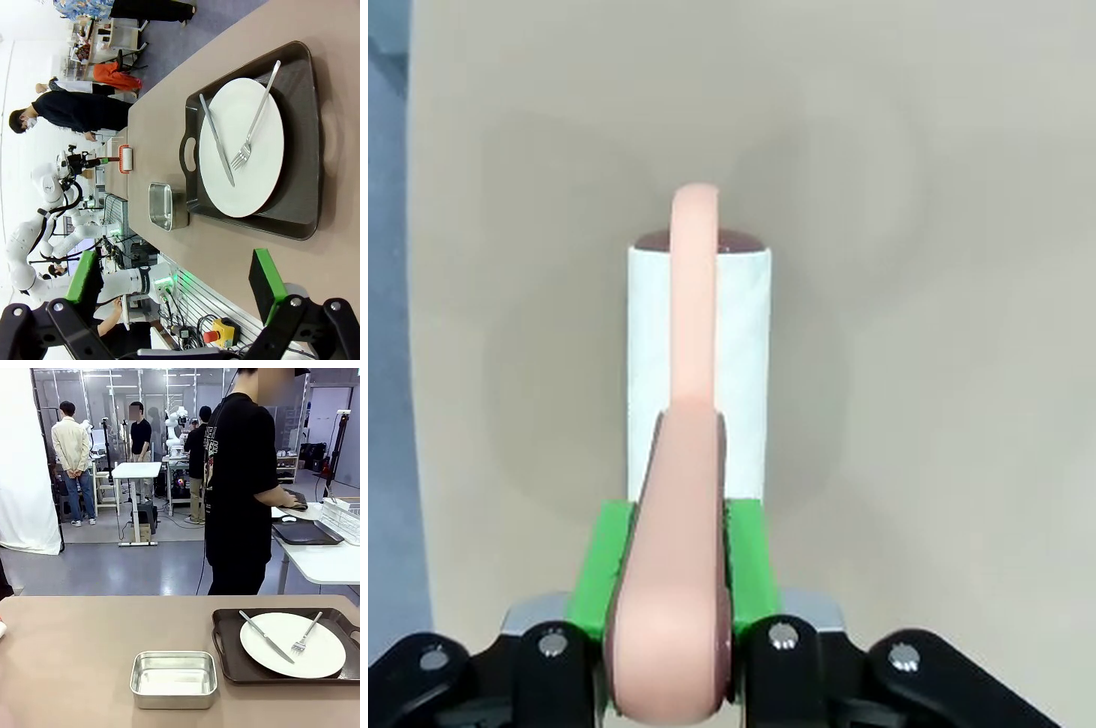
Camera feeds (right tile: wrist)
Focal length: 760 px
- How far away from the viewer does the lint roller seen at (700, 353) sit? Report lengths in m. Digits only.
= 0.177
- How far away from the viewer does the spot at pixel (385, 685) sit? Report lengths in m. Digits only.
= 0.092
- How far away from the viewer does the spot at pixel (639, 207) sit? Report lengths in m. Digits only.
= 0.252
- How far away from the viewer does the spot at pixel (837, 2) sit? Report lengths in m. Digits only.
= 0.247
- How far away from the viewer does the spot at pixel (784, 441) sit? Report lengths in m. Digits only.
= 0.279
